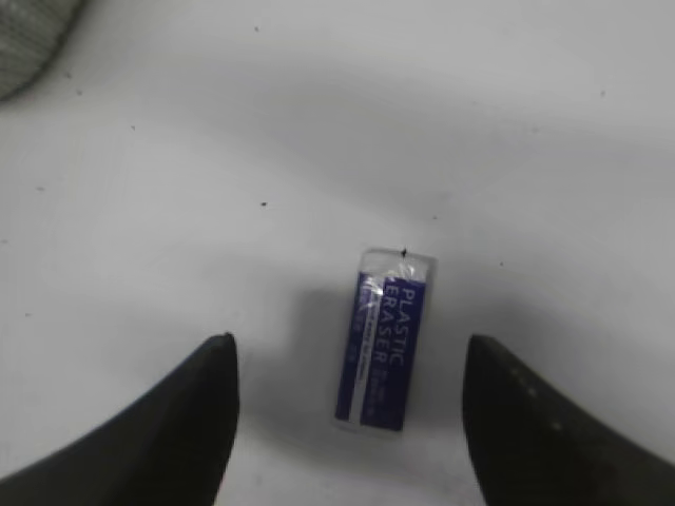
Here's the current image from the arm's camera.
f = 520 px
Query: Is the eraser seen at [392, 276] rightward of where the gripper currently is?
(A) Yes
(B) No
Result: A
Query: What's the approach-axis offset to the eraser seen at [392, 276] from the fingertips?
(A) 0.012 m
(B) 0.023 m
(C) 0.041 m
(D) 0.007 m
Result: C
